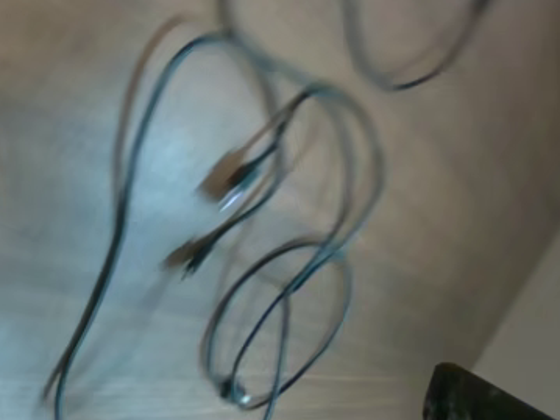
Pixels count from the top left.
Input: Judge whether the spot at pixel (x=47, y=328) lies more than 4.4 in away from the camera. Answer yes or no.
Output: Yes.
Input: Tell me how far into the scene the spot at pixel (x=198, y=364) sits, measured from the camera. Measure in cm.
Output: Approx. 33.0 cm.
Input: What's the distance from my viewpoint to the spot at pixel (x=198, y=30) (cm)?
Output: Approx. 22.3 cm.
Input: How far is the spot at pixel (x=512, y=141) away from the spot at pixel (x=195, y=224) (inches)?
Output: Approx. 15.7 in.
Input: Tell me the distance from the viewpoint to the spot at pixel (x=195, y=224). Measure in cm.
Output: Approx. 27.2 cm.
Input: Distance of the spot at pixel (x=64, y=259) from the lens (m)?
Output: Approx. 0.220 m.
